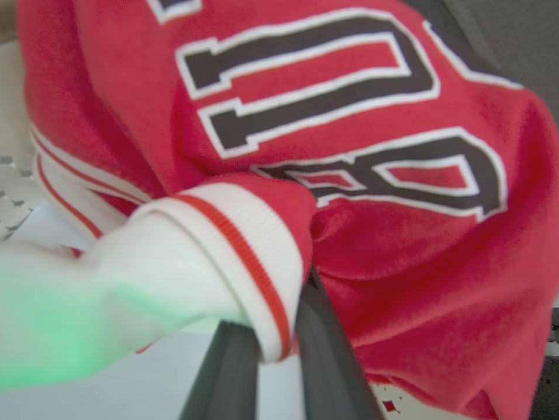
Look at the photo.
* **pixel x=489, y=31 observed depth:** 188 mm
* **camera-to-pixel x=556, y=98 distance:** 194 mm
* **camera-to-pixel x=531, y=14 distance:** 168 mm
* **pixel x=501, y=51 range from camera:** 192 mm
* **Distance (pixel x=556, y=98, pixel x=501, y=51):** 51 mm
